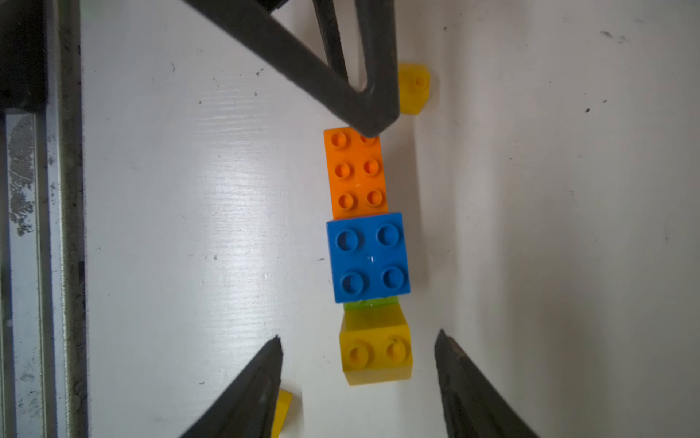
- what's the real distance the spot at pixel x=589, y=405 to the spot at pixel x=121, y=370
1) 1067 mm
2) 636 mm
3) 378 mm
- 3
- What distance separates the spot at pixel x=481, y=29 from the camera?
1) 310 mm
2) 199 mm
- 2
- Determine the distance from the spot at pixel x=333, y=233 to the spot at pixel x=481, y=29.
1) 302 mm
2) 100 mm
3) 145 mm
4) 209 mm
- 4
